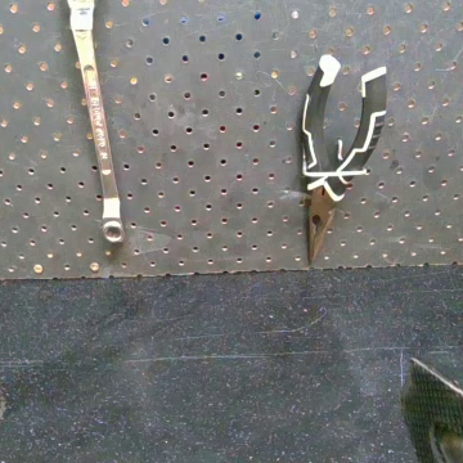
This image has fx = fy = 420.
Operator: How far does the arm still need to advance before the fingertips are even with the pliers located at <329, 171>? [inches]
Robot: about 9.6 inches
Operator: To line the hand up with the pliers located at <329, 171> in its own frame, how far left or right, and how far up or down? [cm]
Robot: 9.1 centimetres right / 2.7 centimetres down
